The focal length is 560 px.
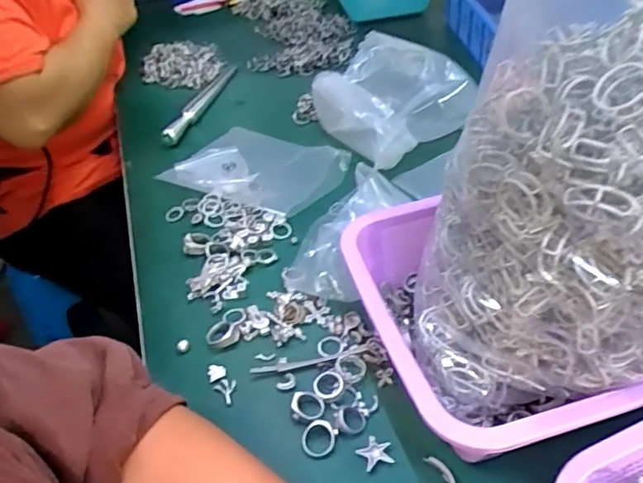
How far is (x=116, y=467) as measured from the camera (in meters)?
0.307

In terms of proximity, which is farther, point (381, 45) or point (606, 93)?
point (381, 45)

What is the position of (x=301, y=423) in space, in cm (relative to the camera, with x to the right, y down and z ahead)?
(-1.5, 13.2, 41.1)

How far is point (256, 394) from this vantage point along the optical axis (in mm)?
435

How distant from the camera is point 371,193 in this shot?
491mm

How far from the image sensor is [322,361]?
0.449 m

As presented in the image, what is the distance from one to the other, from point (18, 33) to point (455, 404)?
1.977 ft

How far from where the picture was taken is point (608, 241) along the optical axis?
10.20 inches

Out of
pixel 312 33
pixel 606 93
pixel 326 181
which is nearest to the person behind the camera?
pixel 606 93

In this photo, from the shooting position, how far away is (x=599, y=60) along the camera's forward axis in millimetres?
263

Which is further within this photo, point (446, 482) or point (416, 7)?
point (416, 7)

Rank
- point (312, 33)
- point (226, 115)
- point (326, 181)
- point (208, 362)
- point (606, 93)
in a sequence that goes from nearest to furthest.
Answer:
point (606, 93) < point (208, 362) < point (326, 181) < point (226, 115) < point (312, 33)

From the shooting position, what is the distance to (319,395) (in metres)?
0.425

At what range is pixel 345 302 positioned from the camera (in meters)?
0.487

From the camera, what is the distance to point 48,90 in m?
0.650

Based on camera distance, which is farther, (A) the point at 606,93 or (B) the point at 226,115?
(B) the point at 226,115

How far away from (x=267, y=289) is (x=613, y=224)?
1.065 feet

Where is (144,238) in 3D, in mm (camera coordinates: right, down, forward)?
(-187, -3, 597)

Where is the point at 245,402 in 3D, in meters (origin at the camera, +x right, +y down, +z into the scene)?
(-0.058, 0.123, 0.431)

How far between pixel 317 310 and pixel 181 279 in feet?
0.453

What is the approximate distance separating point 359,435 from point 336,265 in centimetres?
14.2

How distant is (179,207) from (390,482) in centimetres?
37.0

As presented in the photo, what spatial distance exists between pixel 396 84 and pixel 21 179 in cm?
55.2
